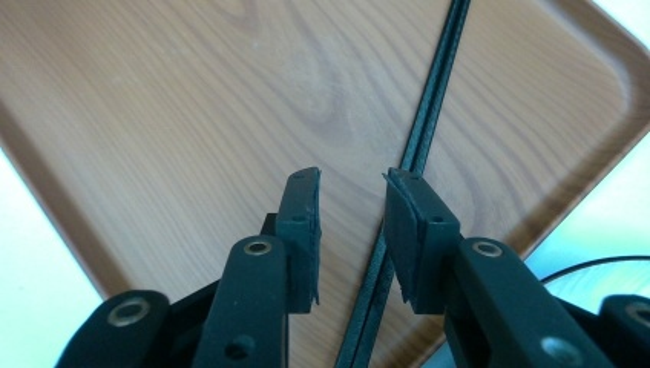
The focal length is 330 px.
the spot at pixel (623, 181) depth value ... 0.162 meters
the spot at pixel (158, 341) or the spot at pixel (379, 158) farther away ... The spot at pixel (379, 158)
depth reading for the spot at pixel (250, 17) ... 0.171 meters
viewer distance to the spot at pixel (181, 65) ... 0.163 meters
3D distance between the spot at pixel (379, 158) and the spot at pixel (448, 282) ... 0.088 meters
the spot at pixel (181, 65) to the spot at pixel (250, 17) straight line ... 0.043 meters
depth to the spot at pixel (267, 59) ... 0.166 meters
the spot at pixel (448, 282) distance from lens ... 0.076 meters
